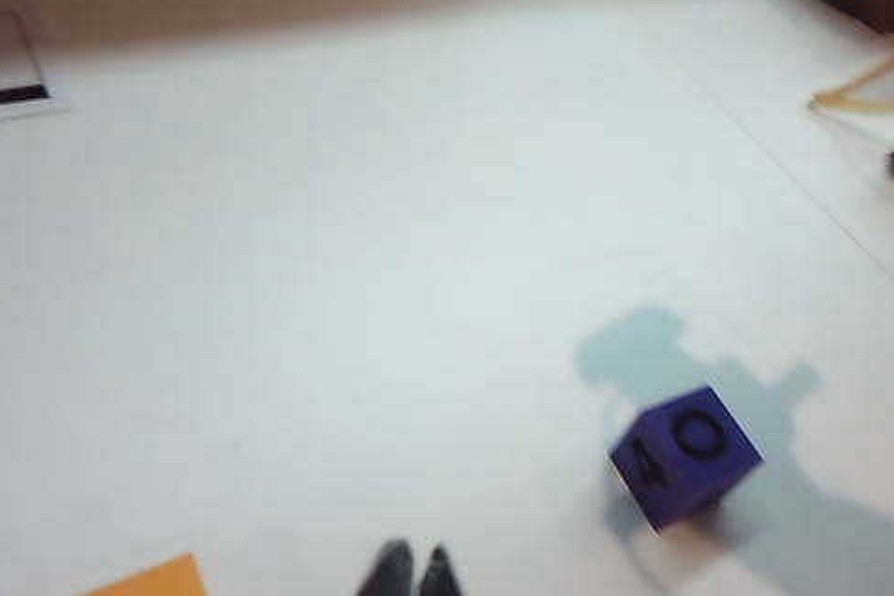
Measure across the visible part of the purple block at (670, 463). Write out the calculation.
Real size ≈ 7.1 cm
Edges: (629, 493), (733, 419)
Size in the image = √((733 - 629)² + (493 - 419)²) = 128 px
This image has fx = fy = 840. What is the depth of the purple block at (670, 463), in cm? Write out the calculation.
Depth = focal length × real size / size in the image = 840 × 7.1 / 128 = 46.6 cm
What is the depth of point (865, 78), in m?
0.859
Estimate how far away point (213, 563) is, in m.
0.395
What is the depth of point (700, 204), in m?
0.666
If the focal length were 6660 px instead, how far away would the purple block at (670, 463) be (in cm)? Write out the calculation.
Depth = focal length × real size / size in the image = 6660 × 7.1 / 128 = 369.4 cm
